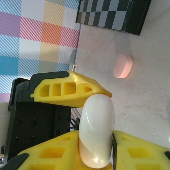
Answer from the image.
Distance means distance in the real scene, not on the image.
Operator: Quick check: how far is the spot at pixel (118,153) from the spot at pixel (85,142)?
Robot: 0.9 inches
Operator: Depth of the table @ (159,71) from the viewer?
Robot: 9.9 inches
Operator: Find the depth of the spot at pixel (124,140).
Robot: 2.9 inches
Operator: What's the camera depth reading for the spot at pixel (153,107)?
Robot: 10.3 inches
Operator: Say which is more distant from the camera: the spot at pixel (30,124) or the spot at pixel (64,14).
Robot: the spot at pixel (64,14)
Operator: For this image, determine the depth of the spot at pixel (140,42).
Robot: 11.9 inches
Operator: Depth to the spot at pixel (118,153), please.
Robot: 2.5 inches
